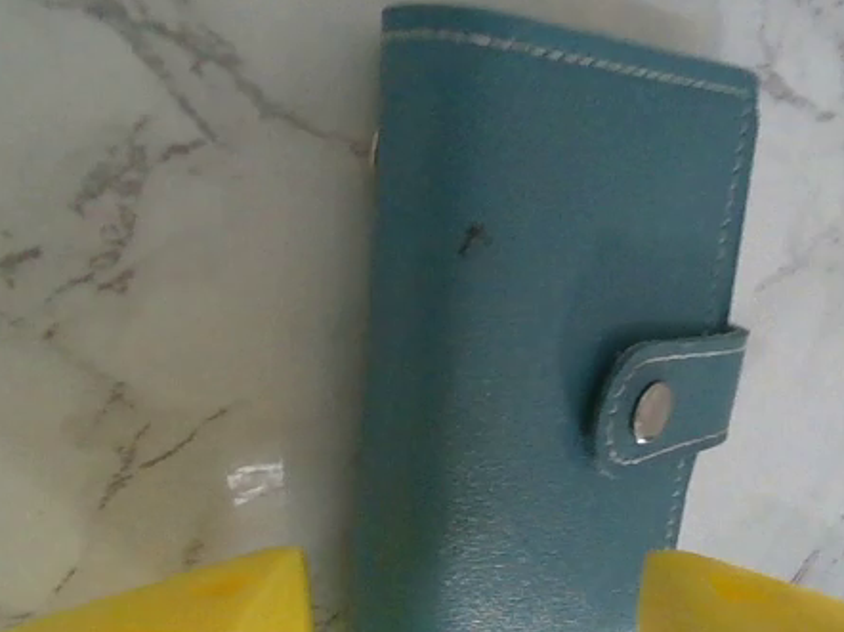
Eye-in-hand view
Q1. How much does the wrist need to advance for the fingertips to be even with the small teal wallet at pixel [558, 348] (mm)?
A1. 20 mm

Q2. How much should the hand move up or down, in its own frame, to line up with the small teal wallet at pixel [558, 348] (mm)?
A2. Up: 24 mm

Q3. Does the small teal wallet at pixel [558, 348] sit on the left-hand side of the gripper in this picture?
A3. Nope

